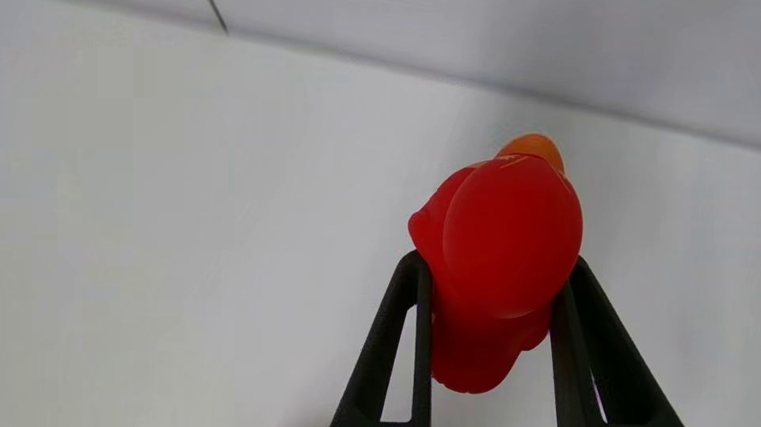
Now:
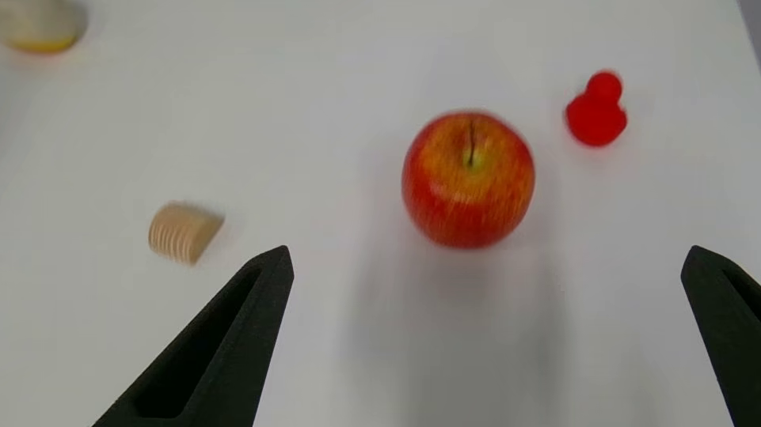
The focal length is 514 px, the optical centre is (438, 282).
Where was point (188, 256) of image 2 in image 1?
out of view
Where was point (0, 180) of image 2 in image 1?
out of view
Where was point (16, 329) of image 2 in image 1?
out of view
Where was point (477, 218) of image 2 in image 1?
out of view
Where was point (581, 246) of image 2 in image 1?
out of view
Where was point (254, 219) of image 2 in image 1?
out of view
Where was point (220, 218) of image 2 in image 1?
out of view
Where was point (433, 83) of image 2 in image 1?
[329, 302]
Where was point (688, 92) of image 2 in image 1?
[668, 340]
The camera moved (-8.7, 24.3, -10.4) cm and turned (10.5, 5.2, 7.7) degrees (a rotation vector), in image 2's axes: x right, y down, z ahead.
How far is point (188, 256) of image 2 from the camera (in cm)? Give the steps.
Match in image 1: out of view, so can't triangulate
Depth ≈ 30.2 cm
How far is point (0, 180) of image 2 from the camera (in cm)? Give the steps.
Match in image 1: out of view, so can't triangulate
Depth ≈ 33.5 cm
